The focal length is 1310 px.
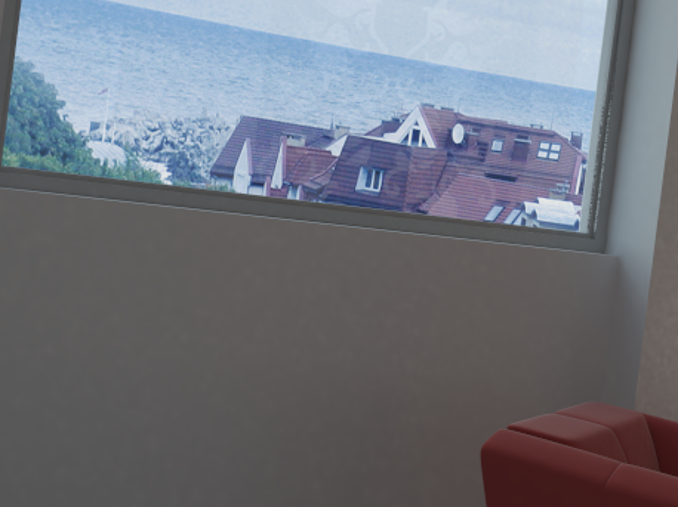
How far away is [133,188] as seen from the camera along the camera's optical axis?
4452 millimetres

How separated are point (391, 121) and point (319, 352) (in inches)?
34.8

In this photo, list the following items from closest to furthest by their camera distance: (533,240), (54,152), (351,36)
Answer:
(54,152)
(351,36)
(533,240)

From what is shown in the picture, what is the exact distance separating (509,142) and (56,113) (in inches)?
67.8

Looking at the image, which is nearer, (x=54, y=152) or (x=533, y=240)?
(x=54, y=152)

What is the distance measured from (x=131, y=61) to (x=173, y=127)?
28cm

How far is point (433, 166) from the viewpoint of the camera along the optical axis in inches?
193

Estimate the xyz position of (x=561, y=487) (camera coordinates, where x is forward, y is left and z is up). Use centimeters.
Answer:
(354, -57, -60)

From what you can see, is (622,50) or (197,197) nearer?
(197,197)

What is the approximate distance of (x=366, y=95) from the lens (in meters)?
4.77

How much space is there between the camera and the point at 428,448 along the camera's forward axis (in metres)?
4.87

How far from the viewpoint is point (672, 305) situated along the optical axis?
4.96 m

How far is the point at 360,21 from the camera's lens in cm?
474

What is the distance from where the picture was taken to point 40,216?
167 inches

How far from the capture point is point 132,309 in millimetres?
4390

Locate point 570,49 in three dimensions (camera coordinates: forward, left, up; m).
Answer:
(5.07, -0.87, 0.78)

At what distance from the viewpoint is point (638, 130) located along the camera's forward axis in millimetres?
5046

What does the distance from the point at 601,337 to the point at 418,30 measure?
4.43ft

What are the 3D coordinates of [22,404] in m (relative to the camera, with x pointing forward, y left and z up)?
(4.28, 1.04, -0.50)

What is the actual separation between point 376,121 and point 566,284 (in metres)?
0.94

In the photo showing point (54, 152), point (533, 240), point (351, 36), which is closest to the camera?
point (54, 152)

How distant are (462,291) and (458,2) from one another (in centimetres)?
107

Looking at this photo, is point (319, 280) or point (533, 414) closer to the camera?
point (319, 280)
